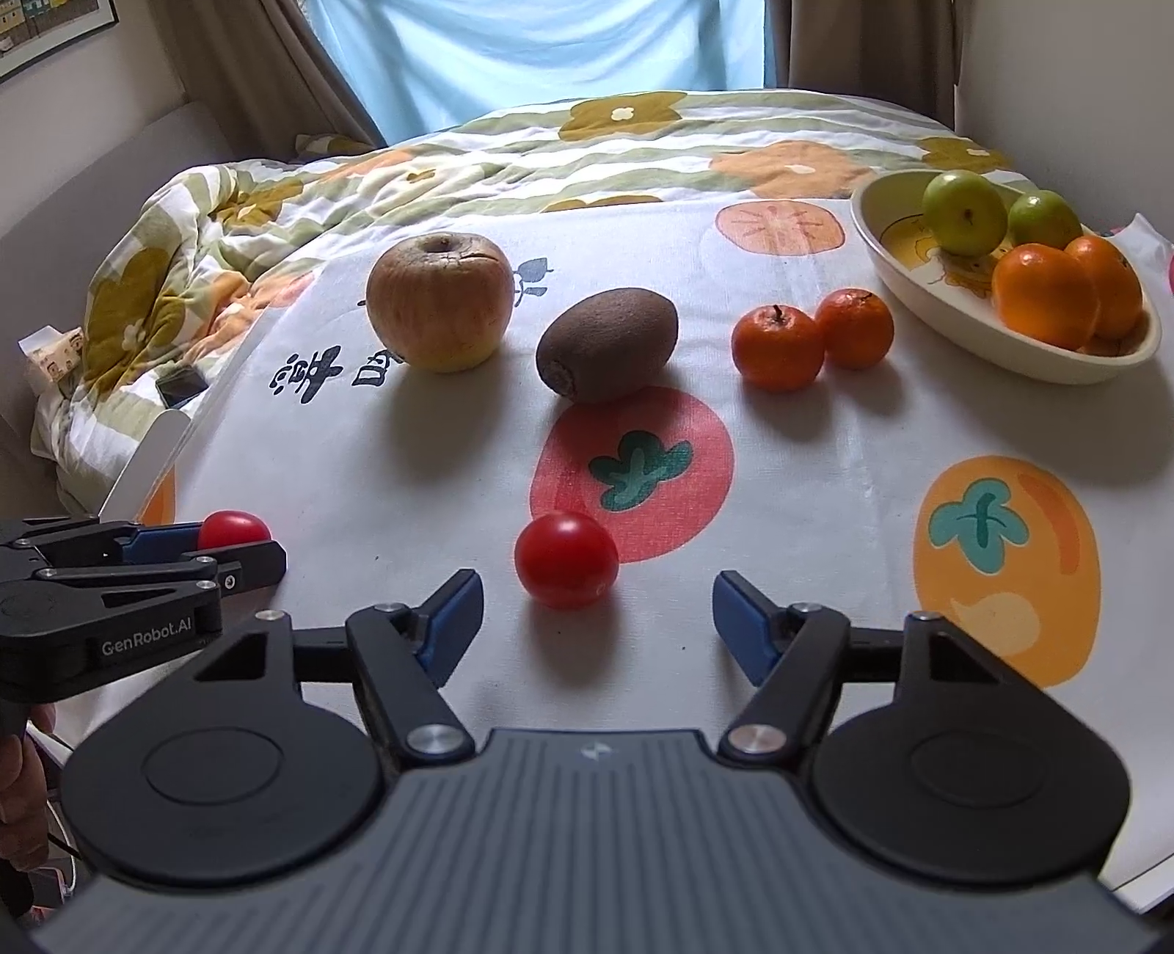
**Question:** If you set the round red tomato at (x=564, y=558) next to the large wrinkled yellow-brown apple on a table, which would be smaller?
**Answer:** round red tomato

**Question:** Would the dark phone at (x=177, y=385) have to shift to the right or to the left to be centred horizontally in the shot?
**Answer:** right

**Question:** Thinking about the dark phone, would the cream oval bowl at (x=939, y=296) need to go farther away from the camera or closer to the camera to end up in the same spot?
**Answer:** farther

